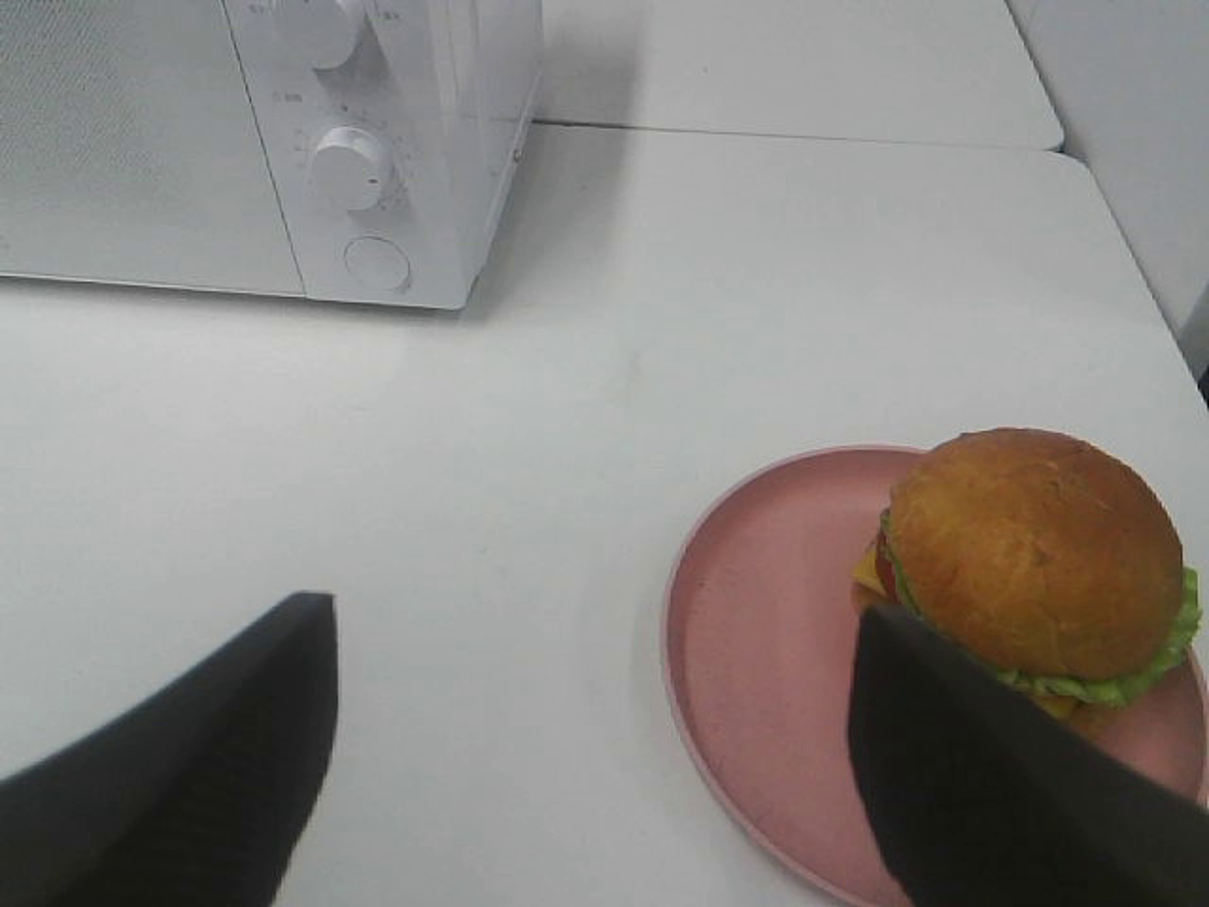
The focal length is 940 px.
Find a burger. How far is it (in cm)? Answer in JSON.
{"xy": [1036, 556], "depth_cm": 29.3}
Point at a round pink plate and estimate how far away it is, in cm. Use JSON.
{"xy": [754, 643], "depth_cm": 37.5}
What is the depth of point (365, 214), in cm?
49.0
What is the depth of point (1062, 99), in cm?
71.0
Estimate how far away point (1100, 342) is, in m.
0.521
